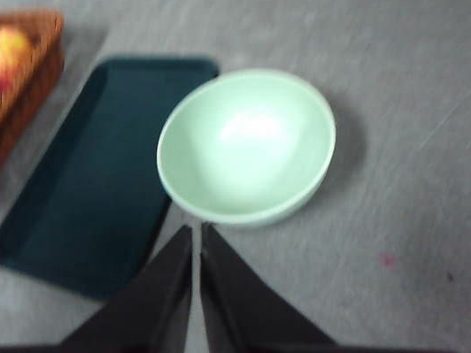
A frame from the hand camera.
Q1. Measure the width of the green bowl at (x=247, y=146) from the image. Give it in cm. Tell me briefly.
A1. roughly 13.5 centimeters

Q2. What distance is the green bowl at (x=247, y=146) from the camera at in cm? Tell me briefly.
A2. That's 36.9 centimeters.

